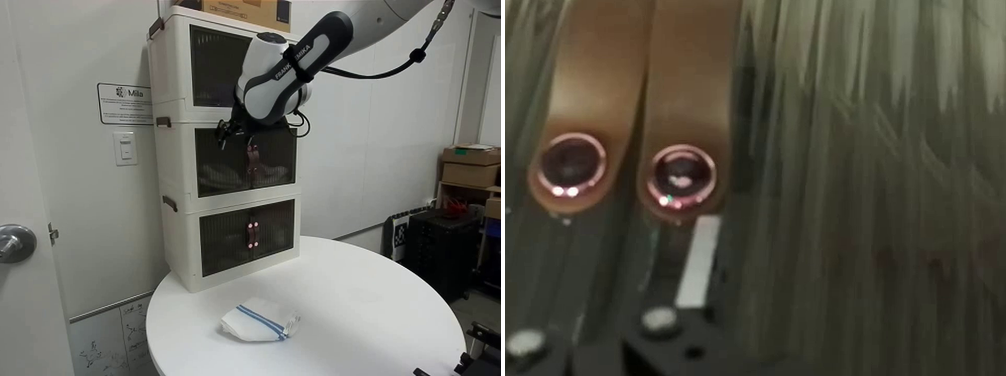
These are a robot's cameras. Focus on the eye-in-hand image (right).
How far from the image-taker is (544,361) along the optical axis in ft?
0.346

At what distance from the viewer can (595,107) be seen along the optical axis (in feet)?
0.561

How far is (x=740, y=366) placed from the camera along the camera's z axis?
104 mm

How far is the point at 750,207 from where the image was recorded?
0.619 ft

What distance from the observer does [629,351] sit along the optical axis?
11.6 centimetres

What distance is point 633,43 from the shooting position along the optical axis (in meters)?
0.176

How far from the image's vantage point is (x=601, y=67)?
0.568 feet

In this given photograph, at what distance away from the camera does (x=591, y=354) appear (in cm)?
11.6
